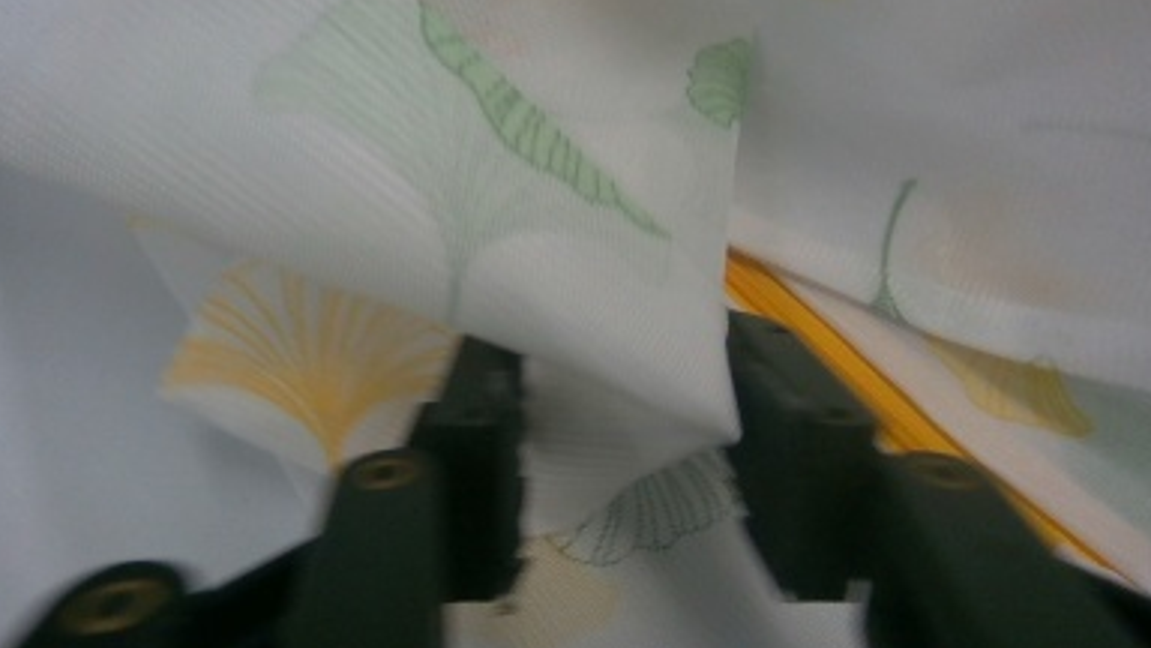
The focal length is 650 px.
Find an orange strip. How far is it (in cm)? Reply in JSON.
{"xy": [762, 292], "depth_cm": 11.7}
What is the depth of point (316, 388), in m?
0.112
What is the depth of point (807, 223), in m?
0.140
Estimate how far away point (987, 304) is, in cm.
12.8
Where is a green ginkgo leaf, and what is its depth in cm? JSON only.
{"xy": [720, 64], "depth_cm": 15.0}
